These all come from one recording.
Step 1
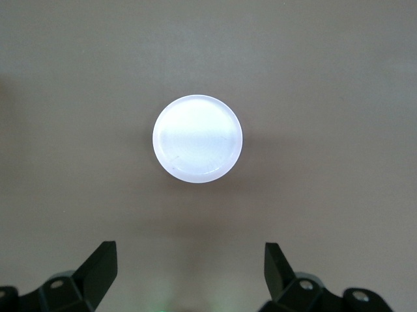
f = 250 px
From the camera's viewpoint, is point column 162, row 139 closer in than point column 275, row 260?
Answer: no
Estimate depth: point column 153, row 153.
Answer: about 538 mm
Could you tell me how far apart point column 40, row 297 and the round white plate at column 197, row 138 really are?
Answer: about 439 mm
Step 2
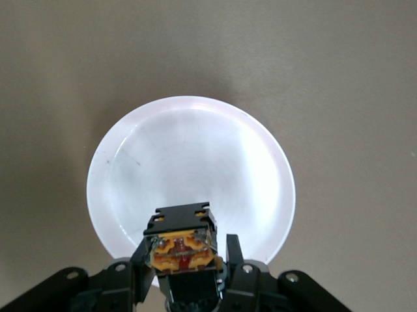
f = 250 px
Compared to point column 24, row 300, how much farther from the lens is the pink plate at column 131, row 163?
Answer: about 129 mm
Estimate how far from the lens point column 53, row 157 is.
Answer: about 236 mm
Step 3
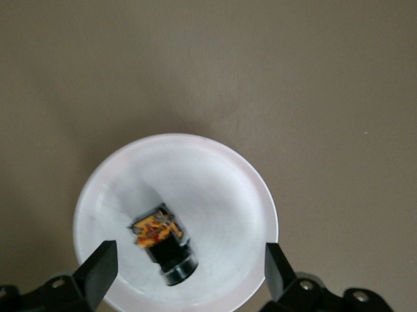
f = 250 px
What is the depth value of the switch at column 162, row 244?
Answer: about 217 mm
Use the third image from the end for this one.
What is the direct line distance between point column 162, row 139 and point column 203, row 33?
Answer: about 223 mm
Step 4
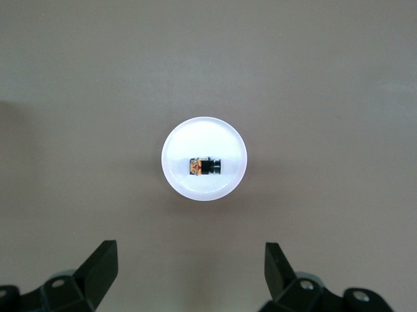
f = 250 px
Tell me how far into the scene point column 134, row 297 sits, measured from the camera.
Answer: about 603 mm
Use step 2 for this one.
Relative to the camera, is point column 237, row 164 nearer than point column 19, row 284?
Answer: yes
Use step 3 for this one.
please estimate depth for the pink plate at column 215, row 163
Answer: about 229 mm
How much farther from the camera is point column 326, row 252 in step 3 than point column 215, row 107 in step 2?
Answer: 48 mm
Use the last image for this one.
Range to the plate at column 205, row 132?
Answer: about 543 mm
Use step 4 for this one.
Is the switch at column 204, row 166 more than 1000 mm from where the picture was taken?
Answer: no
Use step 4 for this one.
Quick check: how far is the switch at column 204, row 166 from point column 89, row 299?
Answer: about 422 mm
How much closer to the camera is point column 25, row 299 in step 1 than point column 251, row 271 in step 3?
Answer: 137 mm
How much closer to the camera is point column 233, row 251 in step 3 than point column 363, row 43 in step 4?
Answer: 293 mm
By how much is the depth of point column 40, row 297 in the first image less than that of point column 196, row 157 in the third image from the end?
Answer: 123 mm
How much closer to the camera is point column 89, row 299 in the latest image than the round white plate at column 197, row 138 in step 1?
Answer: 410 mm
